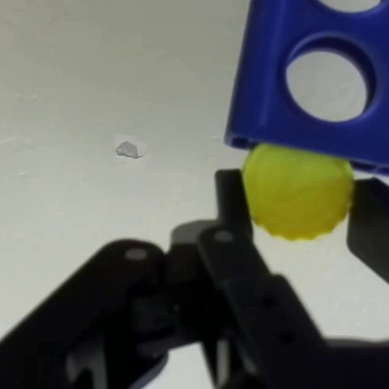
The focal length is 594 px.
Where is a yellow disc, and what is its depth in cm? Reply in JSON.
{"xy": [295, 205], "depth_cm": 16.1}
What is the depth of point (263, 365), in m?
0.081
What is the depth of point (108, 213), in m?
0.331
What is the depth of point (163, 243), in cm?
33.0
